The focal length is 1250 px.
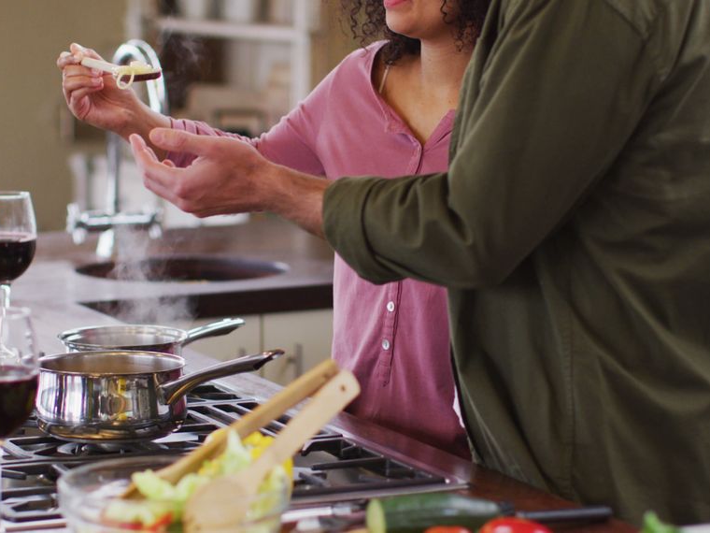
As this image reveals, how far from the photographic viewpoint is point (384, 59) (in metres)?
1.90

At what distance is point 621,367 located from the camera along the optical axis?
1.37m

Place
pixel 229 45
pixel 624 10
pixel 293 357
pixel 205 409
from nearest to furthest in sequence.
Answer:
pixel 624 10 → pixel 205 409 → pixel 293 357 → pixel 229 45

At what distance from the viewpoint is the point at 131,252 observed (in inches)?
119

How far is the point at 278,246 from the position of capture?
3202mm

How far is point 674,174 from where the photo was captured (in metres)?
1.33

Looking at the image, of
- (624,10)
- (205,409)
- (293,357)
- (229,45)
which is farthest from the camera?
(229,45)

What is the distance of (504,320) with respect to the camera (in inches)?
55.7

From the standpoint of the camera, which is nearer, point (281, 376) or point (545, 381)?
point (545, 381)

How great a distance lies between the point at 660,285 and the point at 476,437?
285 millimetres

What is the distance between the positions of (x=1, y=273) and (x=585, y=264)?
85 cm

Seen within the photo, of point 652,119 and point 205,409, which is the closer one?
point 652,119

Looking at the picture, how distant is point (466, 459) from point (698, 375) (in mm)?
304

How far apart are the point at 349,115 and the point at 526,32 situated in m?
0.64

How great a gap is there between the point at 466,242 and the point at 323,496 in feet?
0.95

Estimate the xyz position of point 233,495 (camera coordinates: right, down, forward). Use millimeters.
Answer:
(-90, 168, 923)

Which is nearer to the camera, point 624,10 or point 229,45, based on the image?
point 624,10

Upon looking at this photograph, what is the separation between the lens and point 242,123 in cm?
538

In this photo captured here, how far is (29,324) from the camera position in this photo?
1.08 meters

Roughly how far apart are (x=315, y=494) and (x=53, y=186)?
509 centimetres

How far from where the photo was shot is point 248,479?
0.95 metres

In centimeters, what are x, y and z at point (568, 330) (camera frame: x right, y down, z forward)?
(23, 7, 136)

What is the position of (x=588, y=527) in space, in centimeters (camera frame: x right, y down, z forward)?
(22, 24, 116)
